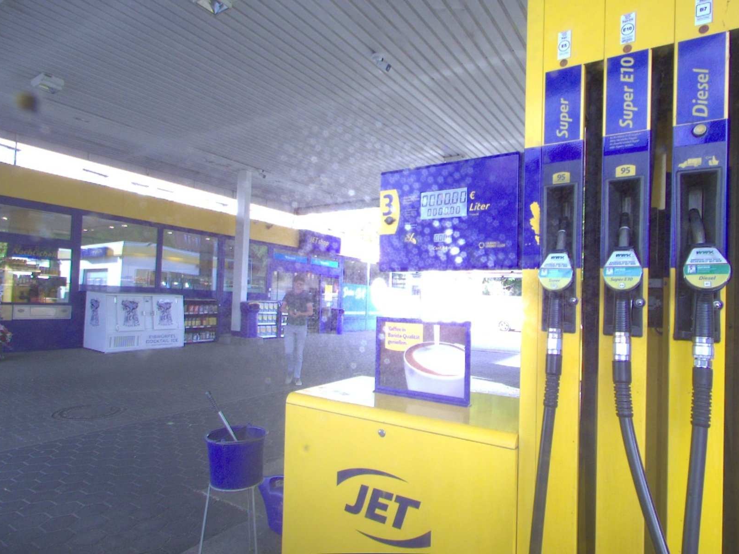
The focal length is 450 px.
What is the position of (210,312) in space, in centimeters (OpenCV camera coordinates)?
(-418, 89, 1195)

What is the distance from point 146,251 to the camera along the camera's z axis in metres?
16.3

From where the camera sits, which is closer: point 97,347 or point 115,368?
point 115,368

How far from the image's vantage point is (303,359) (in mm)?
7873

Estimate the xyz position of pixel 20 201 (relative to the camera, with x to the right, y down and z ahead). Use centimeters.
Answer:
(-682, -142, 892)

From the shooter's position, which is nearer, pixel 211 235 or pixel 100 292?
pixel 100 292

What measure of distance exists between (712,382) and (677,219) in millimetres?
7137

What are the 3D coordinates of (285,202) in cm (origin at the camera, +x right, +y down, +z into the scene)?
(-309, -261, 1673)

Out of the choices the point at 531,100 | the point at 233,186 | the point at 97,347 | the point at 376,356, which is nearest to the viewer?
the point at 531,100

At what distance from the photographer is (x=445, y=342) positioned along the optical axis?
16386 millimetres

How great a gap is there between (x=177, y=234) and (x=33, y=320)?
469 centimetres

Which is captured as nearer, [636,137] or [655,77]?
[636,137]

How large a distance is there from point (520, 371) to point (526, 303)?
927 cm

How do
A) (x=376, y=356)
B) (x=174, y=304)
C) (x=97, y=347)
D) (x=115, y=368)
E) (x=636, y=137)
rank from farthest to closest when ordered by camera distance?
(x=376, y=356)
(x=174, y=304)
(x=97, y=347)
(x=115, y=368)
(x=636, y=137)

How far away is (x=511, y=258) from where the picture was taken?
1.24 m

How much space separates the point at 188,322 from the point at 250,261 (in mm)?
2303

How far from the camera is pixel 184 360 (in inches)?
362

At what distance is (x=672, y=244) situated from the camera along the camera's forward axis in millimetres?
1113

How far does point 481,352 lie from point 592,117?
12.8m

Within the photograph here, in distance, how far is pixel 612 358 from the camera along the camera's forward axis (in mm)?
7206

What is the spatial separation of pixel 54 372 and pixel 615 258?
28.1ft

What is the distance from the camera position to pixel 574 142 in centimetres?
116

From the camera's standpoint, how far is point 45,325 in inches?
366
